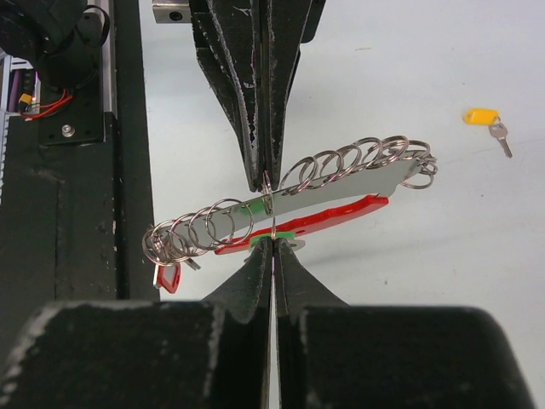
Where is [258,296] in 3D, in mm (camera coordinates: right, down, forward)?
(-4, 22, 83)

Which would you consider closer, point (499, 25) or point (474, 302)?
point (474, 302)

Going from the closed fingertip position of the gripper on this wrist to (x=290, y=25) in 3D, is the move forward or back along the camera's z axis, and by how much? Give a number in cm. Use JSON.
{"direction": "back", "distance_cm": 3.1}

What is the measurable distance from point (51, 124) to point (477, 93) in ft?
1.880

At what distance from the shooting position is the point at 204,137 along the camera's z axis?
16.30 inches

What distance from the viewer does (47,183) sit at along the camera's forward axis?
369 mm

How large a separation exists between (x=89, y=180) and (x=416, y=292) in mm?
394

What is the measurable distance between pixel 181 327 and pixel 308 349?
0.042 ft

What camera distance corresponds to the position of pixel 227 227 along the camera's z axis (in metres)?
0.169

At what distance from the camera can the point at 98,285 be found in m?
0.342

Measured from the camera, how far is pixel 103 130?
1.299ft

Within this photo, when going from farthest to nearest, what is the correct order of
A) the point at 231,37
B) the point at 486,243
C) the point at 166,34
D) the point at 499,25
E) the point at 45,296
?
the point at 499,25
the point at 166,34
the point at 486,243
the point at 45,296
the point at 231,37

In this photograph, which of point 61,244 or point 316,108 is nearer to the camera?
point 61,244

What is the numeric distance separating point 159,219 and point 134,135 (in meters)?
0.118

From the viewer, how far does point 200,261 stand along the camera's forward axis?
366mm

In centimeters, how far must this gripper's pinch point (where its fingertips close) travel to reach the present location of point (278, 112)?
5.7

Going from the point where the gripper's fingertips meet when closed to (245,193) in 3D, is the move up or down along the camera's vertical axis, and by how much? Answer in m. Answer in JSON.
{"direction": "up", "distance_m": 0.032}

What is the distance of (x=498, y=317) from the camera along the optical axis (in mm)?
378

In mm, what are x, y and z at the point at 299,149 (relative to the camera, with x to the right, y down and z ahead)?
(29, -72, 423)

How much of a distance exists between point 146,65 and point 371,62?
0.315 metres

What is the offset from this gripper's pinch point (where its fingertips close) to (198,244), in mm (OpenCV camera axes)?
(-37, 2, 16)

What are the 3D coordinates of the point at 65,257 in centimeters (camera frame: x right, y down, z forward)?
(-22.1, 5.4, 34.6)

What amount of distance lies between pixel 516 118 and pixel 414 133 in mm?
165

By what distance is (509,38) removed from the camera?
20.68 inches

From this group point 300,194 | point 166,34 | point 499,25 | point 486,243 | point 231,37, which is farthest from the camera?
point 499,25

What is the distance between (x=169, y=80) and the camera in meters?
0.436
